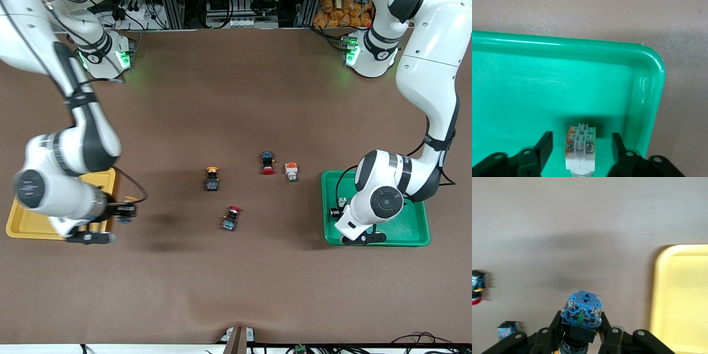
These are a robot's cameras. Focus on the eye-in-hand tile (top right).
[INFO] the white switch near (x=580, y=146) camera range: 0.136 metres.
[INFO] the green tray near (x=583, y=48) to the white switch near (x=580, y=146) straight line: 0.090 metres.
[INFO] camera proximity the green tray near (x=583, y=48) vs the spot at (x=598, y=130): The green tray near (x=583, y=48).
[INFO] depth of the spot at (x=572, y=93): 0.157 metres.
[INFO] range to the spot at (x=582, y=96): 0.157 metres.
